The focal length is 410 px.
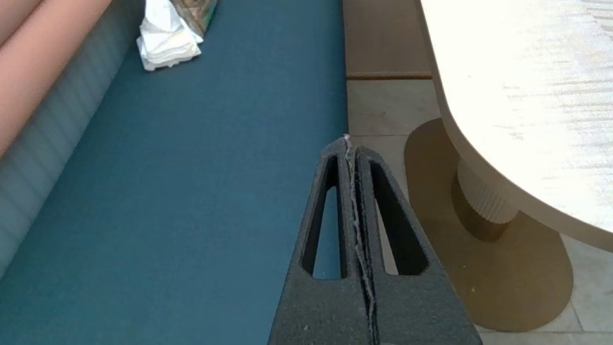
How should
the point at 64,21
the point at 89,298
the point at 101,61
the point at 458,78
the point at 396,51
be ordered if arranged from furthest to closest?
the point at 396,51
the point at 101,61
the point at 64,21
the point at 89,298
the point at 458,78

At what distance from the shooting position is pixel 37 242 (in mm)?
607

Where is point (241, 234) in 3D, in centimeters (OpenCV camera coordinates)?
(-9.4, 9.0, 59.9)

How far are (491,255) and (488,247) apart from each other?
0.073 feet

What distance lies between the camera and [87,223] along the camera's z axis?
24.60 inches

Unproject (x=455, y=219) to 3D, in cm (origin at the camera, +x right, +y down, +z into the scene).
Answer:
(41.8, 13.1, 115.1)

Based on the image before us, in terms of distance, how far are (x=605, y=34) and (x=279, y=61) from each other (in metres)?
0.59

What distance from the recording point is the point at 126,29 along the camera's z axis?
93.3 cm

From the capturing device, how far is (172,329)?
20.16 inches

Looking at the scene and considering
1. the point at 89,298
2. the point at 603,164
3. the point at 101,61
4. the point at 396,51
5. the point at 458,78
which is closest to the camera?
the point at 603,164

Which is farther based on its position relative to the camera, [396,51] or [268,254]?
[396,51]

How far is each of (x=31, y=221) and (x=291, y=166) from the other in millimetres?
407

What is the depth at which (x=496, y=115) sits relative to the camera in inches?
13.85

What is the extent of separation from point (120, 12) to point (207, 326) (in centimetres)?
73.1

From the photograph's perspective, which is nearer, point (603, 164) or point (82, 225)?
point (603, 164)

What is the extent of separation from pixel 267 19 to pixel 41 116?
55.8 cm

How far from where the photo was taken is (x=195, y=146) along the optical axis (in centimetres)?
72.5

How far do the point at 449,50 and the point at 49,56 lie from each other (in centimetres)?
58.4

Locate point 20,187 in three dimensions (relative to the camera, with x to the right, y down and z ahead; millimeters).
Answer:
(-419, 21, 607)

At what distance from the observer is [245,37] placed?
956mm

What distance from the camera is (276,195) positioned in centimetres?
64.4

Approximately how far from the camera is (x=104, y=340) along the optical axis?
50.8cm

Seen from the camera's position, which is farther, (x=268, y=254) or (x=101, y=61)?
(x=101, y=61)
